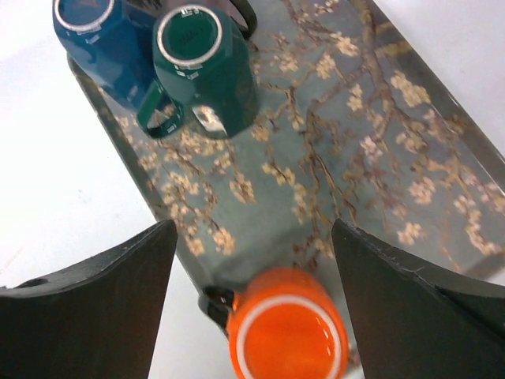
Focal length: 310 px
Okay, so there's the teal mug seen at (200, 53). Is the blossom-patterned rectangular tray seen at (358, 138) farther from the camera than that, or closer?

farther

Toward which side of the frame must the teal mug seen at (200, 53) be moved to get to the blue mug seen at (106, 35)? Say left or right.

left

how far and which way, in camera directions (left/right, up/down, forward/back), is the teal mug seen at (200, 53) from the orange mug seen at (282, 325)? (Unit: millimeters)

left 57, up 188, forward 3

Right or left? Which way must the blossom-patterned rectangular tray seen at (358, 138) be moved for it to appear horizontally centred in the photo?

left

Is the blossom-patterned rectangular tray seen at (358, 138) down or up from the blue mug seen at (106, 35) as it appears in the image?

down

